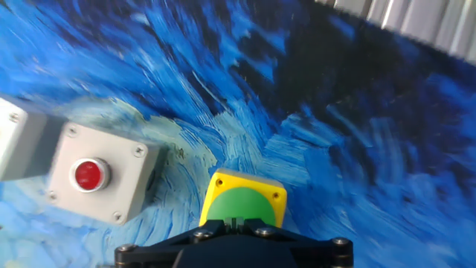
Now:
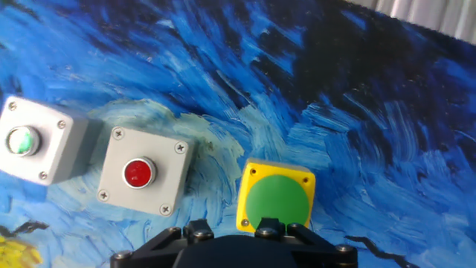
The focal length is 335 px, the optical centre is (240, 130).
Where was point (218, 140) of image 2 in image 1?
[190, 147]
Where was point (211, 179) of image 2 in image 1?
[179, 189]
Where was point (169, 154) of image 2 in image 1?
[125, 157]
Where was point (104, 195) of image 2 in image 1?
[53, 197]
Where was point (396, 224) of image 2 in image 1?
[377, 251]
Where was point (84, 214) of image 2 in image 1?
[41, 218]
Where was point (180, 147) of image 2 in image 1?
[139, 150]
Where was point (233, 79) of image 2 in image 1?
[209, 82]
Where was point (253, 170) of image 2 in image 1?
[220, 181]
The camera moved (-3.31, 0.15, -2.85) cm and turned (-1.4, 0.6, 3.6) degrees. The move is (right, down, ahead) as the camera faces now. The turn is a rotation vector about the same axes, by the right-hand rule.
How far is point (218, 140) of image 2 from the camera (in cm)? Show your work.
Same point in image 1: (190, 147)
Lens distortion: small
Without the rotation = (190, 147) rotated by (1.4, -0.6, -3.6) degrees = (187, 142)
Shift in x = 187 − 218 = -31 px
Pixels from centre = 187 − 240 = -53 px
Depth = (focal length × move right − pixels from centre × move ahead) ÷ shift = (335 × (-3.31) − (-53) × (-2.85)) ÷ (-31) = (-1108.85 − 151.05) ÷ (-31) = -1259.9 ÷ (-31) = 40.6 cm
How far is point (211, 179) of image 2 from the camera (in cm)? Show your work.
Same point in image 1: (179, 189)
Lens distortion: small
Without the rotation = (179, 189) rotated by (1.4, -0.6, -3.6) degrees = (179, 185)
Shift in x = 179 − 211 = -32 px
Pixels from centre = 179 − 240 = -61 px
Depth = (focal length × move right − pixels from centre × move ahead) ÷ shift = (335 × (-3.31) − (-61) × (-2.85)) ÷ (-32) = (-1108.85 − 173.85) ÷ (-32) = -1282.7 ÷ (-32) = 40.1 cm
